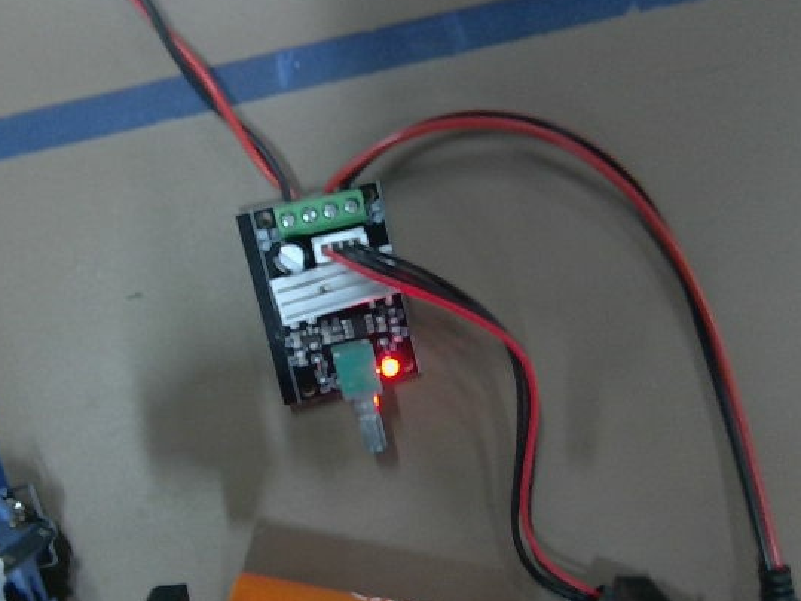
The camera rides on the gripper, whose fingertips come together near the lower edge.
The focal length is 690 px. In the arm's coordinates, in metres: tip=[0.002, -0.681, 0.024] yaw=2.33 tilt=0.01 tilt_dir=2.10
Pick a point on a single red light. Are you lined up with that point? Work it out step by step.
Single red light: pixel (385, 369)
Where the gripper would land: (387, 550)
Error right in the picture ≈ -0.001 m
Error up in the picture ≈ 0.050 m
Picture right, in the arm's axes = (cos(yaw), sin(yaw)) = (cos(2.33), sin(2.33)) = (-0.688, 0.725)
Picture up, in the arm's axes = (-sin(yaw), cos(yaw)) = (-0.725, -0.688)
Move = error right × picture right + error up × picture up = -0.001 × (-0.688, 0.725) + 0.050 × (-0.725, -0.688) = (-0.036, -0.035) m
Goal = tip + move = (0.002, -0.681) + (-0.036, -0.035) = (-0.034, -0.716) m
Length of the move = √((-0.036)² + (-0.035)²) = 0.050 m
Lined up (within 0.02 m)? 0.050 ≥ 0.02, so no
